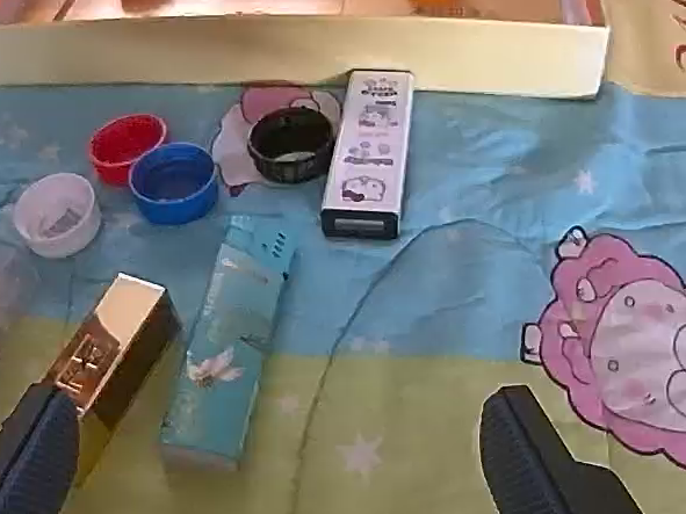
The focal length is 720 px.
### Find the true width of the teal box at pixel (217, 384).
From the image, the width of the teal box at pixel (217, 384) is estimated at 2.1 centimeters.

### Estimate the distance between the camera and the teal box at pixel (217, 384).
From the lens, the teal box at pixel (217, 384) is about 18.4 centimeters away.

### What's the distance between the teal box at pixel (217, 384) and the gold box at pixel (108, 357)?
As the crow flies, the teal box at pixel (217, 384) to the gold box at pixel (108, 357) is 3.1 centimeters.

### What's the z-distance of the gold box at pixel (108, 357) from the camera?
Looking through the camera, the gold box at pixel (108, 357) is about 18.7 centimeters away.

